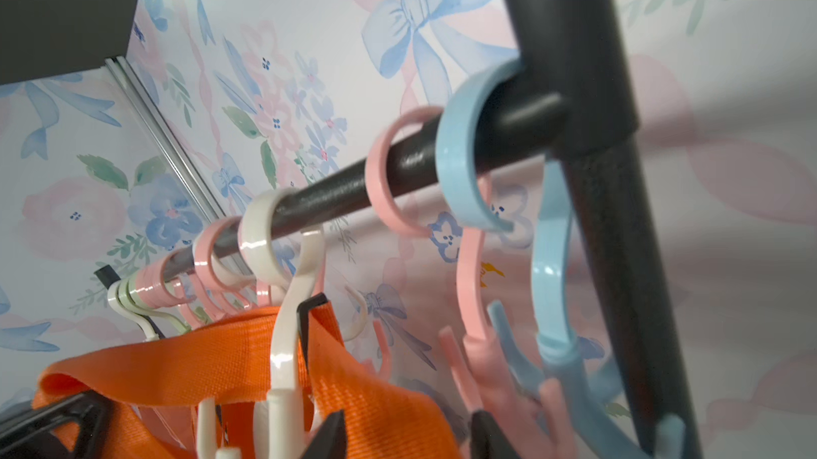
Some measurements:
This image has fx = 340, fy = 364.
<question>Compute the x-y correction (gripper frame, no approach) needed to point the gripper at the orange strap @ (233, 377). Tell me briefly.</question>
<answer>Move the gripper 97mm left and 53mm down.</answer>
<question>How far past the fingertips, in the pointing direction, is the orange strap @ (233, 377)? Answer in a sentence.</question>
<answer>Along where the gripper points, the separation between its tips and the orange strap @ (233, 377) is 66mm.</answer>
